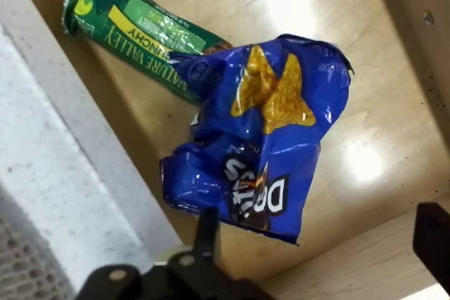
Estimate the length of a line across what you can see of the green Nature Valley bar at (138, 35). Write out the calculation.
Physical size: about 4.3 cm
Edges: (124, 61), (157, 4)
Size in pixels = sqrt((157 - 124)^2 + (61 - 4)^2) = 66 px
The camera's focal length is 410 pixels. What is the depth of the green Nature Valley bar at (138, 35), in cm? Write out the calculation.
Depth = focal length * physical size / size in pixels = 410 * 4.3 / 66 = 26.7 cm
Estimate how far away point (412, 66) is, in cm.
27.6
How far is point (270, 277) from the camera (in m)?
0.310
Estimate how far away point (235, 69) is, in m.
0.200
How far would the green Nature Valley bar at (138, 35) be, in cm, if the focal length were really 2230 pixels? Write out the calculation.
Depth = focal length * physical size / size in pixels = 2230 * 4.3 / 66 = 145.3 cm
